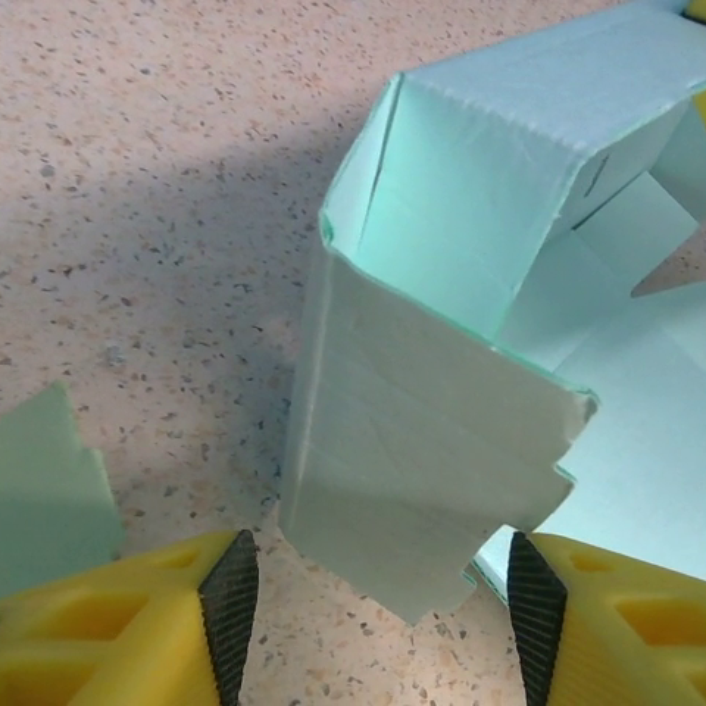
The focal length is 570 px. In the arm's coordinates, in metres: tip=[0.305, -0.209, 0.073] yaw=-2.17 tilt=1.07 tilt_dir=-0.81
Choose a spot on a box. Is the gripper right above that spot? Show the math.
Box: pixel (419, 427)
Spot straight below the gripper: (296, 613)
Offset right in the image ≈ 0.000 m
Offset up in the image ≈ 0.017 m
Image right, in the arm's axes = (cos(yaw), sin(yaw)) = (cos(-2.17), sin(-2.17)) = (-0.564, -0.826)
Image up, in the arm's axes = (-sin(yaw), cos(yaw)) = (0.826, -0.564)
Move = offset right × image right + offset up × image up = 0.000 × (-0.564, -0.826) + 0.017 × (0.826, -0.564) = (0.014, -0.010) m
Target = tip + move = (0.305, -0.209) + (0.014, -0.010) = (0.319, -0.219) m
Distance to move = √(0.014² + (-0.010)²) = 0.017 m
Lined up (within 0.02 m)? 0.017 < 0.02, so yes
